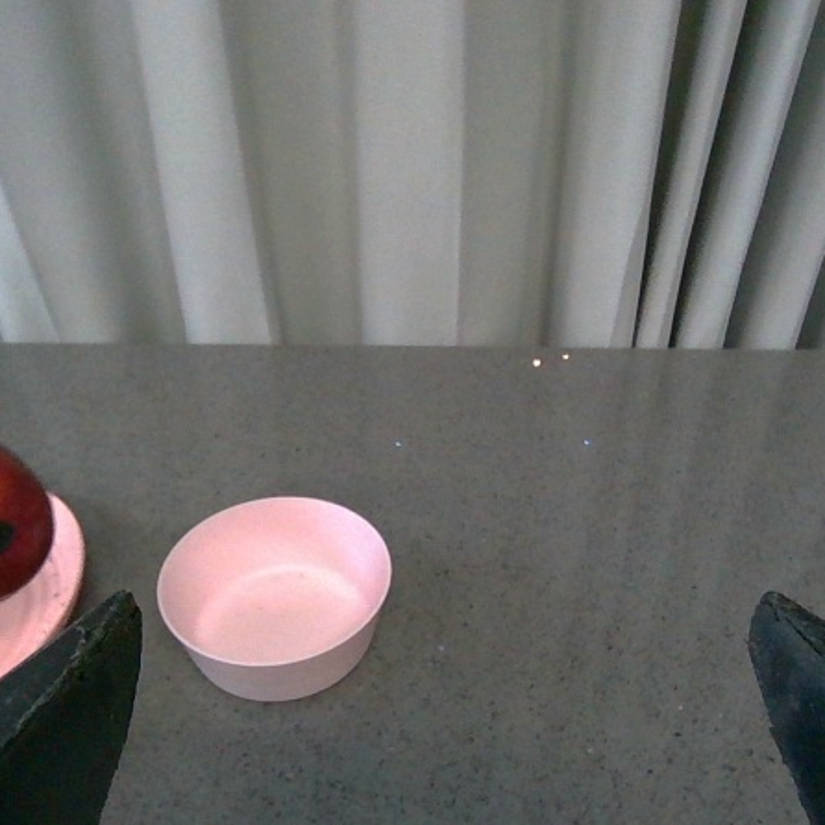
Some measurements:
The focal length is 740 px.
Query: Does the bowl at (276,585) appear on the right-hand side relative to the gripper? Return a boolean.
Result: false
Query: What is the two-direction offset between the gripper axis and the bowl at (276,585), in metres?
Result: 0.074 metres left; 0.221 metres down.
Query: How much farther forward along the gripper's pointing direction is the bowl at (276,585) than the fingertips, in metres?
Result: 0.262 metres forward.
